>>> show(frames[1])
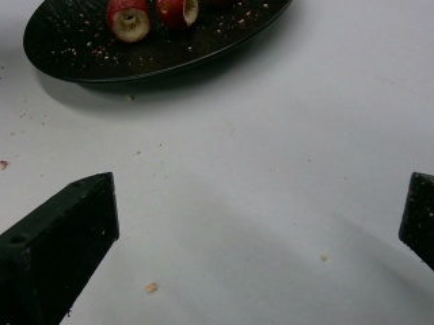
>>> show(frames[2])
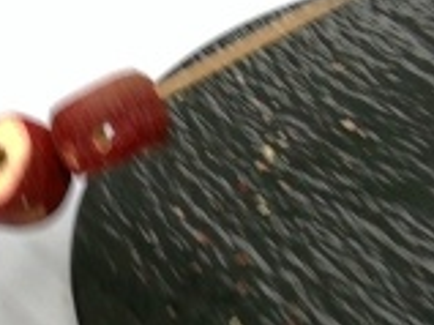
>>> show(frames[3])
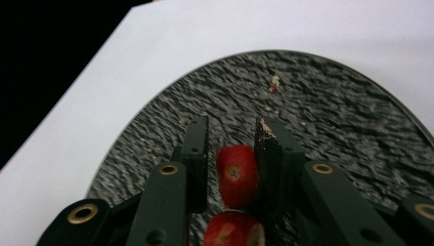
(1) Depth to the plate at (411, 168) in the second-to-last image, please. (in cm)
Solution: About 19.9 cm.
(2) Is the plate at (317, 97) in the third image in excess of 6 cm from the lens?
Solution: Yes.
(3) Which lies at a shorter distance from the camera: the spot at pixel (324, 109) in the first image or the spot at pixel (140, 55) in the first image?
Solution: The spot at pixel (324, 109) in the first image.
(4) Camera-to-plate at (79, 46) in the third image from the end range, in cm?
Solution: About 21.4 cm.
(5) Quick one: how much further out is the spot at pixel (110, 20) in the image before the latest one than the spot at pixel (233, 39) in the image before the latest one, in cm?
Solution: About 9.0 cm.
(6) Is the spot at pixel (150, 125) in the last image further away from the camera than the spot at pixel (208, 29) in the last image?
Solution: No.
